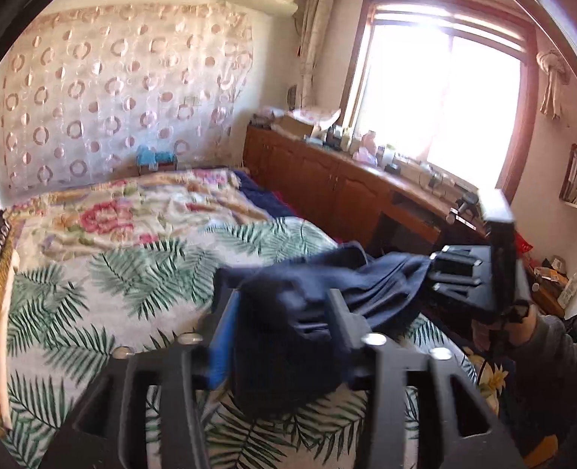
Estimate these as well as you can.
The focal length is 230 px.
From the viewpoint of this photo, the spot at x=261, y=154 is 192 cm away.
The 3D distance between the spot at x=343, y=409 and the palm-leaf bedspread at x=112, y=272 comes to 31 cm.
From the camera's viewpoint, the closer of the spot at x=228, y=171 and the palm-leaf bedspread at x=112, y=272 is the palm-leaf bedspread at x=112, y=272.
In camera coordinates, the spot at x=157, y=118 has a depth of 143 cm.
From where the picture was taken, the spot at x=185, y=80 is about 138 cm away.
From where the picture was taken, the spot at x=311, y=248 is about 39 cm away.
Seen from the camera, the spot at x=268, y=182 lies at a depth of 192 cm.
